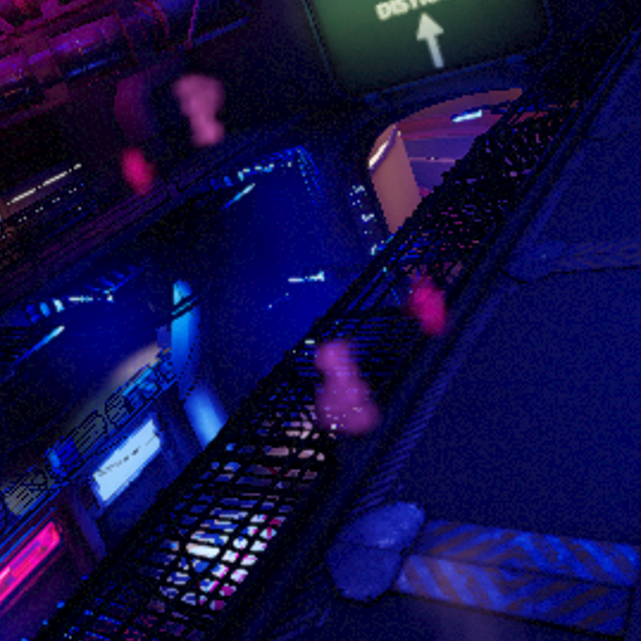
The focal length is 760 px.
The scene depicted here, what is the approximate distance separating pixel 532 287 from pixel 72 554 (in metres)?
22.5

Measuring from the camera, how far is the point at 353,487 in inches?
286

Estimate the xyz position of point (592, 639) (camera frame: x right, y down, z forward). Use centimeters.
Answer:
(168, 197, 526)

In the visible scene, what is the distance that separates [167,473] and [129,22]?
17688 millimetres

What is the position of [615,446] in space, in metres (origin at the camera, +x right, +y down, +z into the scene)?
(2.40, 0.99, 6.69)

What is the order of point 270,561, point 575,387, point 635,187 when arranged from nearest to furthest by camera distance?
point 270,561 < point 575,387 < point 635,187

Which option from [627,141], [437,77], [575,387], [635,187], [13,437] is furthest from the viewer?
[13,437]

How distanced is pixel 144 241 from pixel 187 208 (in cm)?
319

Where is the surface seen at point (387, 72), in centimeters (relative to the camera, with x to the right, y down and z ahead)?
(218, -844, 2505)

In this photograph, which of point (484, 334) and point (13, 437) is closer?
point (484, 334)

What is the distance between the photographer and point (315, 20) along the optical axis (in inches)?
991

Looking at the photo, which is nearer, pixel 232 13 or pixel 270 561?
pixel 270 561

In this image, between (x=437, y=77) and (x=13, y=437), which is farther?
(x=13, y=437)

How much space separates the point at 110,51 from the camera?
21.8 m

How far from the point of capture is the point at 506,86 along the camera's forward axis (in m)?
24.2

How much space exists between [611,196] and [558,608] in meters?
7.19

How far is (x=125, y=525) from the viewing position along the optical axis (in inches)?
1164

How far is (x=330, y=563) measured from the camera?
6.57m

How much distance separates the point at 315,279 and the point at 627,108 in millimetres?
7028

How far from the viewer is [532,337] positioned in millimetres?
8579

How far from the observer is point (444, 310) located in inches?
369

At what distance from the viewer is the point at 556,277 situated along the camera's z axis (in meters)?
9.57

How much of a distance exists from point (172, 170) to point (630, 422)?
22.4 m
